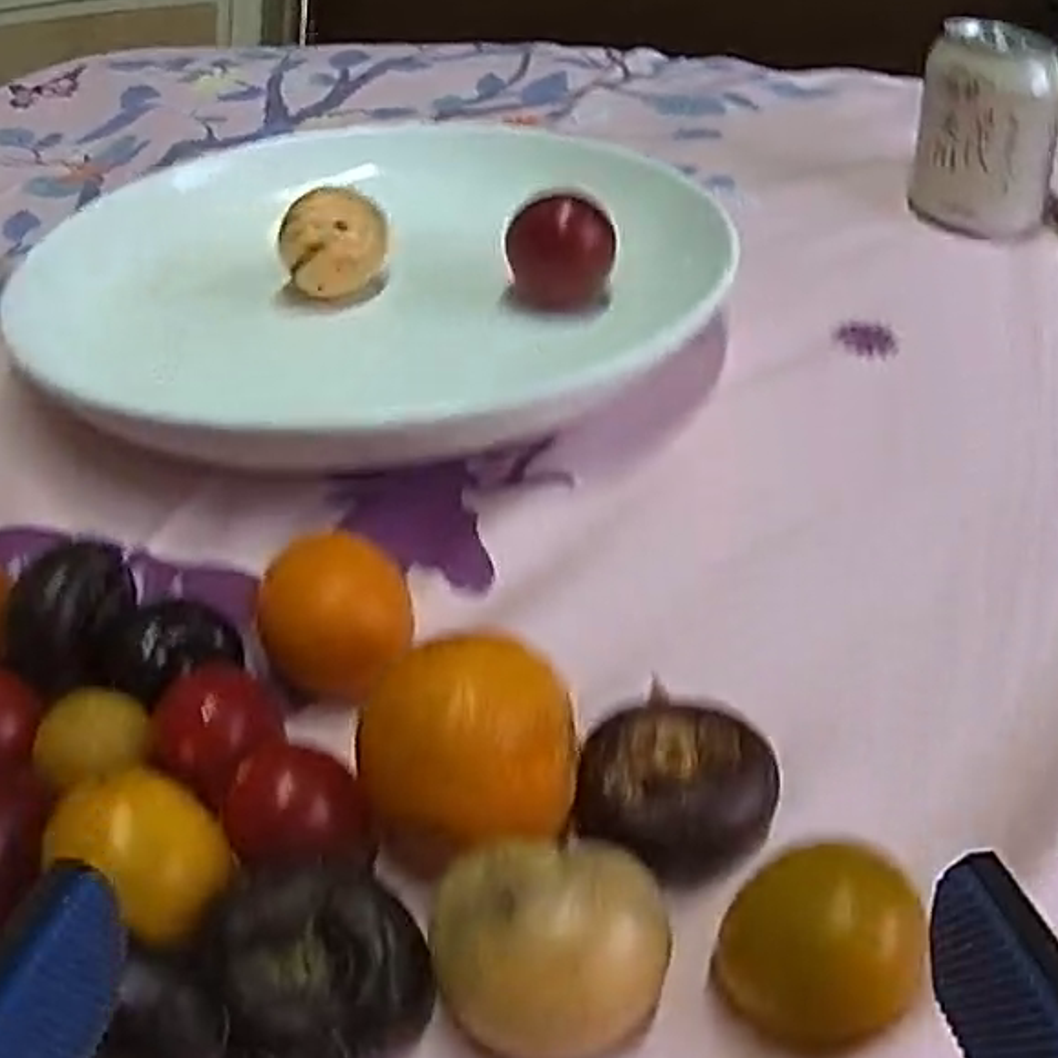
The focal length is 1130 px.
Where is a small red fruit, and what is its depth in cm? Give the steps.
Pixel: (295, 806)
Endpoints: (221, 804), (364, 802)
Span in the image = sqrt((364 - 221)^2 + (804 - 802)^2) = 143 px
Actual span: about 2.7 cm
Distance = focal length * actual span / span in the image = 1130 * 2.7 / 143 = 21.3 cm
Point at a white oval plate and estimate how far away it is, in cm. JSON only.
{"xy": [152, 311], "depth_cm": 39.5}
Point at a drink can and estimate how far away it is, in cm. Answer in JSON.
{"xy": [983, 172], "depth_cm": 44.7}
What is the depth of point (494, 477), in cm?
32.4
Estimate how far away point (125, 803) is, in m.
0.194
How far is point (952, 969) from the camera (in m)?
0.106
